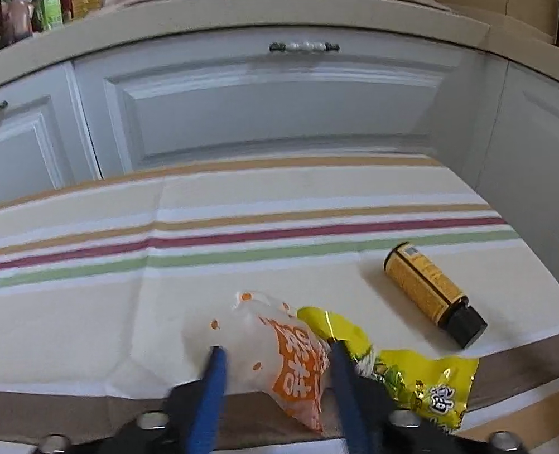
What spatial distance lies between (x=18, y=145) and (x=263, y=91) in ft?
1.551

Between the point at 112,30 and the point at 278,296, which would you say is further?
the point at 112,30

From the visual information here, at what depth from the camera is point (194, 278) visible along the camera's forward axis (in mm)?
205

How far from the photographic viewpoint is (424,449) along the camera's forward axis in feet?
0.201

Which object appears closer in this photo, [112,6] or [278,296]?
[278,296]

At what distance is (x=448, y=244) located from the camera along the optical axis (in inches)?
9.07

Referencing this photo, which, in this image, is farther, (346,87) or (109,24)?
(346,87)

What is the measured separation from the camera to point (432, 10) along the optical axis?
502 mm

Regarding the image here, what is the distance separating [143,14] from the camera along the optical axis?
43.3cm

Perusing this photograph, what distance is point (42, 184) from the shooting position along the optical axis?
0.558 meters

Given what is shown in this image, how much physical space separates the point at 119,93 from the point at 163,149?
0.454ft

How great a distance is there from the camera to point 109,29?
1.417 feet

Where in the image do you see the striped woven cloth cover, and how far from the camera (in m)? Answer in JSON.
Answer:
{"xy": [49, 342], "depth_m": 0.161}

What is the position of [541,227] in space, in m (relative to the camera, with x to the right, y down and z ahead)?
(0.512, -0.017, 0.526)

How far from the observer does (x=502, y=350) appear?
15.5 cm

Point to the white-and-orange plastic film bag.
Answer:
(284, 358)

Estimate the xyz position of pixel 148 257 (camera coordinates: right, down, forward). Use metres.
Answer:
(-0.089, 0.020, 0.220)

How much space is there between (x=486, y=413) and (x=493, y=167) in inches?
26.80

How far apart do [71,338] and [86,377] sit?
3.1cm

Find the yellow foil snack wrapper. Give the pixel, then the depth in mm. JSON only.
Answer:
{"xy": [423, 381], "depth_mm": 130}
